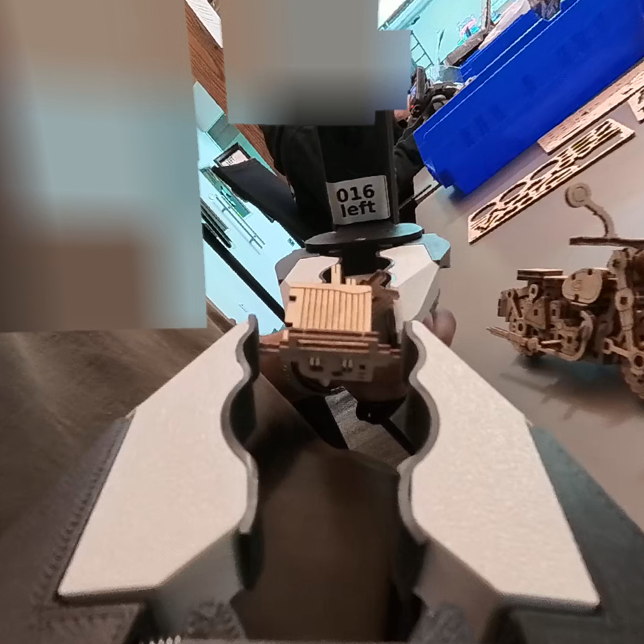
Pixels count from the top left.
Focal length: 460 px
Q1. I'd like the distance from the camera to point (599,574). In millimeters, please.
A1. 61 millimeters

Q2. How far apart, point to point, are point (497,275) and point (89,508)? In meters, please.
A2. 0.372 meters

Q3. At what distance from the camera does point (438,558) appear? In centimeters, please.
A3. 6.6 centimeters

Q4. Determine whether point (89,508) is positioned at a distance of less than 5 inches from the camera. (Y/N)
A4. Y

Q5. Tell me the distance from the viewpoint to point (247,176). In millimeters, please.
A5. 1363 millimeters

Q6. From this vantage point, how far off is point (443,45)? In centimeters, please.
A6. 526.3 centimeters

